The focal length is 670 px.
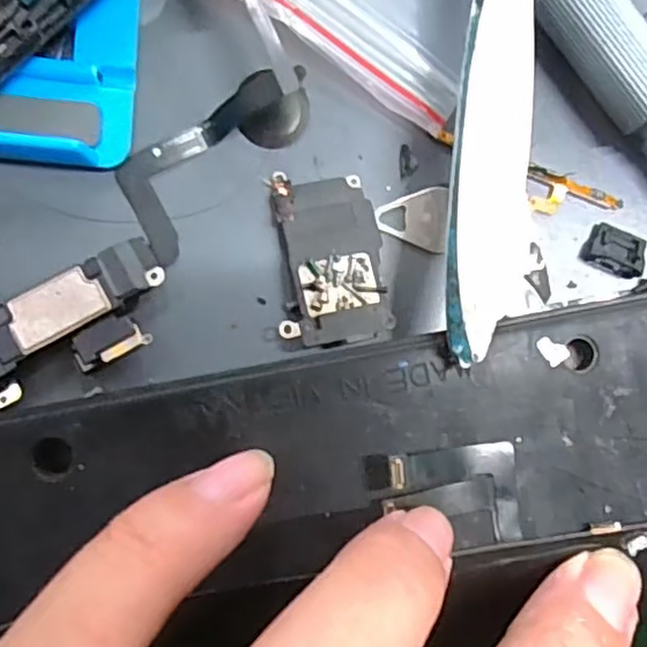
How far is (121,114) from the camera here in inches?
5.42

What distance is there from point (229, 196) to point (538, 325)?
0.068m

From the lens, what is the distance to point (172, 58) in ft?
0.464

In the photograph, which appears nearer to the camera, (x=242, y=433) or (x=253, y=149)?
(x=242, y=433)

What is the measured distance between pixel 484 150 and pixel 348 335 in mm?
43

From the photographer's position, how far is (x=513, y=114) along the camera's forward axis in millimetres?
127

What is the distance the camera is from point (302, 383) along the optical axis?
12.4 centimetres

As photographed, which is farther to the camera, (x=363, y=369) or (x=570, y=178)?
(x=570, y=178)

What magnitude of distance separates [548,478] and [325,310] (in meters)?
0.055

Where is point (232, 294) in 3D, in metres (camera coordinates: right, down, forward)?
(-0.019, -0.006, 0.140)

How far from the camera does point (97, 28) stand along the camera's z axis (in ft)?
0.450

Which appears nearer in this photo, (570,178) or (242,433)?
(242,433)

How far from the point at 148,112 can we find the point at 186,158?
12 mm

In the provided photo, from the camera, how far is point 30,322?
5.13 inches

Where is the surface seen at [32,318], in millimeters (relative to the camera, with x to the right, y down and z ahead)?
(-55, -1, 130)

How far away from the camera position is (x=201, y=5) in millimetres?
143

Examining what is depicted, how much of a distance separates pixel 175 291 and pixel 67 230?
24 millimetres

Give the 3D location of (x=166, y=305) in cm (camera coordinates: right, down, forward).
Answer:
(-3.2, -0.4, 13.9)

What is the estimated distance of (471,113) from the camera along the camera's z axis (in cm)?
12.6

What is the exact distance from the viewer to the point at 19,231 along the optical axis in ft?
0.446
